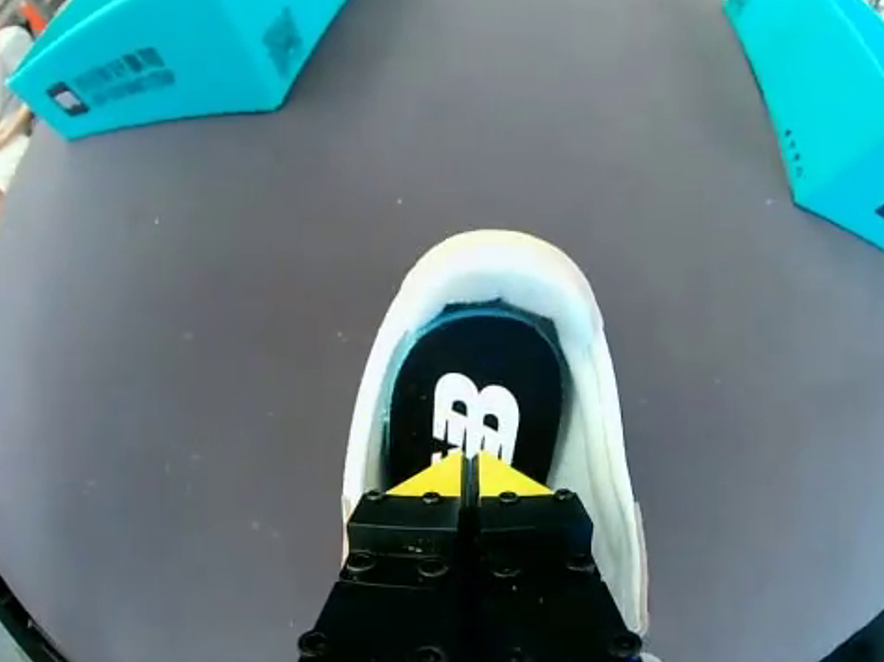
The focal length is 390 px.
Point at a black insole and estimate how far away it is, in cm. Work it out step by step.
Location: (480, 377)
Opposite edges: (392, 395), (562, 395)
Span in pixels = 562 - 392 = 170 px
True span ≈ 5.1 cm
Distance = focal length × true span / span in pixels = 390 × 5.1 / 170 = 11.7 cm
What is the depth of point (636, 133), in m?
0.239
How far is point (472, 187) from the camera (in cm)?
22.5
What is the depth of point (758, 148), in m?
0.242
